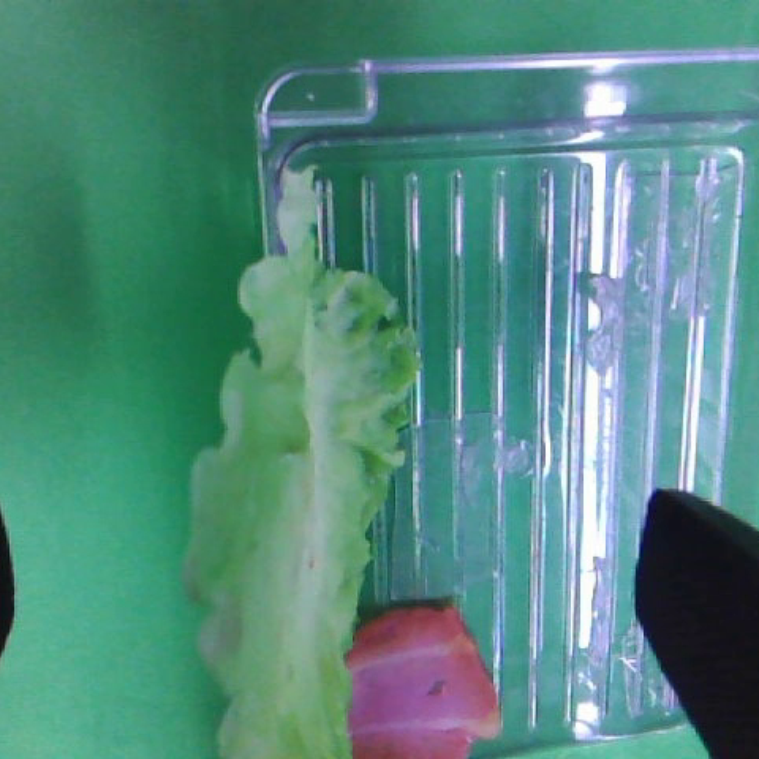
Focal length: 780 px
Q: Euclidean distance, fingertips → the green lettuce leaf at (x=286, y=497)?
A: 11 mm
